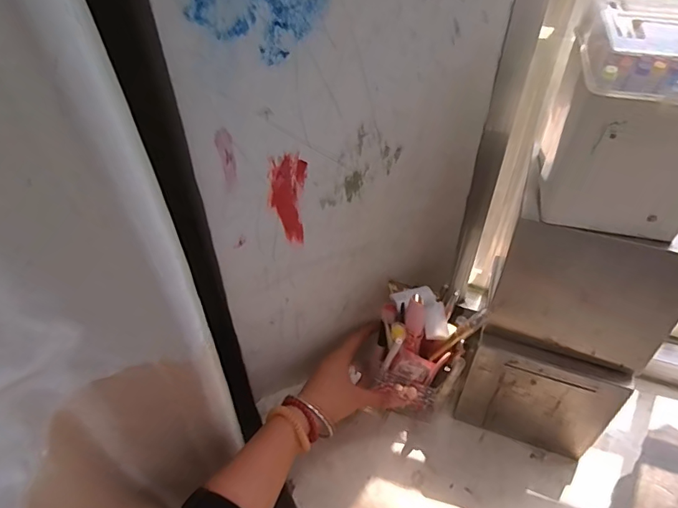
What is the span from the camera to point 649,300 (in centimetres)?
39.6

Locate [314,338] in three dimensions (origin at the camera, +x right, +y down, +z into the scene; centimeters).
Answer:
(-2.9, 10.0, 54.9)

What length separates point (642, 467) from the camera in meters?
0.533

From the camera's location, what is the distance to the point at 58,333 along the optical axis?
1.010ft

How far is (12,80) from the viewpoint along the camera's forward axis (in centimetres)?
21.6

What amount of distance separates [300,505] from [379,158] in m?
0.369

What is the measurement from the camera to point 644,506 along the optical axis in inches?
19.82

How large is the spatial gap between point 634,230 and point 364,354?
0.314 meters

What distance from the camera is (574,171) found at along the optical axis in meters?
0.353

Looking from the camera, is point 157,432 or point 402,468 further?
point 402,468

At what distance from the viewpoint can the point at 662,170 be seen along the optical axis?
34.2cm

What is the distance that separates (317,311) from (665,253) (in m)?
0.326

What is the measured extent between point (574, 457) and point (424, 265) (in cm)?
28.0

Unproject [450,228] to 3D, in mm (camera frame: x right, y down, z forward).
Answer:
(128, -29, 533)

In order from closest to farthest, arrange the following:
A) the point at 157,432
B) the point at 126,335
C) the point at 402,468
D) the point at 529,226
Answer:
1. the point at 126,335
2. the point at 529,226
3. the point at 157,432
4. the point at 402,468

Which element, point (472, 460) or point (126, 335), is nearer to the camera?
point (126, 335)

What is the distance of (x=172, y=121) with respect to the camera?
0.978 feet

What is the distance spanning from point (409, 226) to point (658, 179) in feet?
0.727

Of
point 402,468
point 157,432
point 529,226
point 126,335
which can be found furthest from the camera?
point 402,468

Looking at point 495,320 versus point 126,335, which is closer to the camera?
point 126,335

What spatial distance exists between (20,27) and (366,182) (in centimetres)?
28.0

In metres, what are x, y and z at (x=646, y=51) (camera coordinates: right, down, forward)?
(0.197, -0.130, 0.298)

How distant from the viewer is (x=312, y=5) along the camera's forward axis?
302 mm
